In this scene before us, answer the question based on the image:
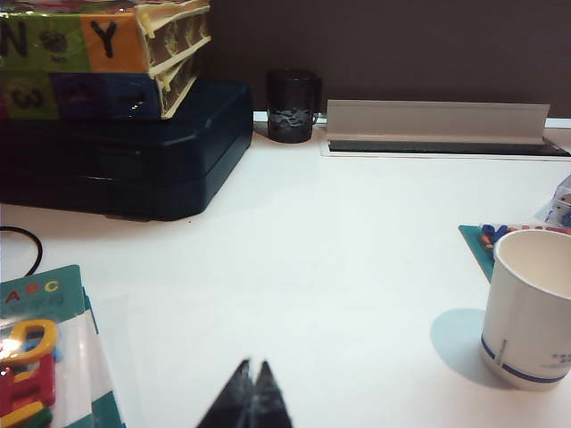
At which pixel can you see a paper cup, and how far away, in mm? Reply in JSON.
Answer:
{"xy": [531, 308], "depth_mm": 230}

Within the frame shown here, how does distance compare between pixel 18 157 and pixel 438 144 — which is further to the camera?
pixel 438 144

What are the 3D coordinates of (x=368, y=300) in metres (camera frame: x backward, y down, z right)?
(-0.334, 0.071, 0.062)

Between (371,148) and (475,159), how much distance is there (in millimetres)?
152

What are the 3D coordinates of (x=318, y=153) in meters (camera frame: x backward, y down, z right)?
(-0.614, -0.093, 0.039)

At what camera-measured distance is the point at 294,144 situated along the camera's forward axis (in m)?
0.646

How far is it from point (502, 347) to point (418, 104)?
1.632 ft

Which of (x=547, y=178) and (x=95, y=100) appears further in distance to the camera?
(x=547, y=178)

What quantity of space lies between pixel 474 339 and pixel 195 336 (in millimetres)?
205

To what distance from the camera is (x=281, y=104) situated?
2.047ft

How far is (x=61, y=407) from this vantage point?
213mm

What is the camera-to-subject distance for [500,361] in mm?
265

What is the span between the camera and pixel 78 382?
229 mm

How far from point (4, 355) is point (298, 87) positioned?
499 mm

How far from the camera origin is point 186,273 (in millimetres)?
361

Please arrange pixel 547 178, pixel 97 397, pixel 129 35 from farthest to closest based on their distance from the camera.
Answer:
pixel 547 178 > pixel 129 35 > pixel 97 397

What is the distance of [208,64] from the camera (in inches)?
26.24

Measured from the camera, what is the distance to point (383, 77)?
67.7 cm
